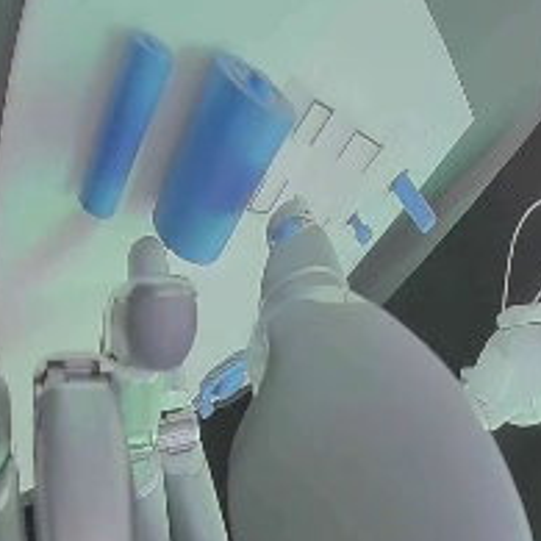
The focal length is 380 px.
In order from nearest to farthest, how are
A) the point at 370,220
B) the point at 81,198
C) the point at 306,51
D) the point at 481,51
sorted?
the point at 81,198
the point at 306,51
the point at 481,51
the point at 370,220

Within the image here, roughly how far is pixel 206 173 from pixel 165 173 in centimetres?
3.3

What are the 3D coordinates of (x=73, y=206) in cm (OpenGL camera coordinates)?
(-7.3, 2.1, -12.9)

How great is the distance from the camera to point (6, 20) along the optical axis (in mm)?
78

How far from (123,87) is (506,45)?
33.8 cm

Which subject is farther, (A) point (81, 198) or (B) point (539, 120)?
(B) point (539, 120)

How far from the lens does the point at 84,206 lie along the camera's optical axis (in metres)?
0.116

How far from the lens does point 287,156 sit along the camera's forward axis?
176 millimetres

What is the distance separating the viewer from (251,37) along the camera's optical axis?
13.3 cm

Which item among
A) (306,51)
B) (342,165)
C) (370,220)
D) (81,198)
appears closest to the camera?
(81,198)

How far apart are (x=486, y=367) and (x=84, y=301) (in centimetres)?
42.7

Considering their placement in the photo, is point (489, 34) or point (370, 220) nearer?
point (489, 34)

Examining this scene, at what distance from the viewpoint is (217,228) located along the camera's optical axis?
0.139 m

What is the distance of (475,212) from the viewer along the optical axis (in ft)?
2.380

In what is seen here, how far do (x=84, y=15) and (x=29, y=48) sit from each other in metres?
0.017

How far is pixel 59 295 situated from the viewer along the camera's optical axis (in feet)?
0.500

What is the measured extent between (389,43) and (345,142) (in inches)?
2.02

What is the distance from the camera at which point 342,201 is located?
0.890 ft

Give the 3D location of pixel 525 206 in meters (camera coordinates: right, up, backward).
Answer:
(0.511, 0.118, -0.669)

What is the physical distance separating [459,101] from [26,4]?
0.320 metres

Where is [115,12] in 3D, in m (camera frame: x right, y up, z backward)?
(-0.043, 0.061, -0.095)

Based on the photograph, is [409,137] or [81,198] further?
[409,137]

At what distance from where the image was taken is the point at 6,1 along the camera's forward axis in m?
0.075
